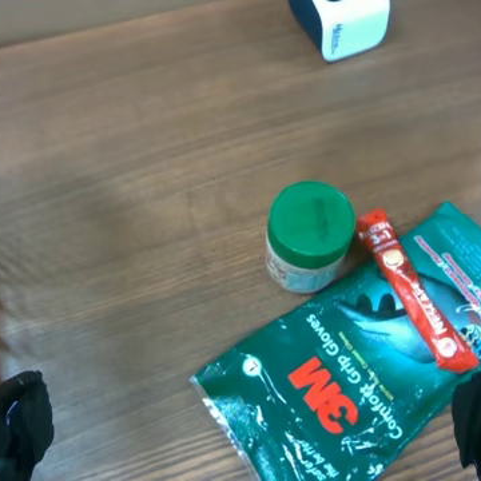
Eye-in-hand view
How much space is there between your fingertips and the green lid? Measure in centimetres. Number only. Answer: 24.0
from the fingertips, is the green pouch under 13 cm away
(yes/no) Answer: No.
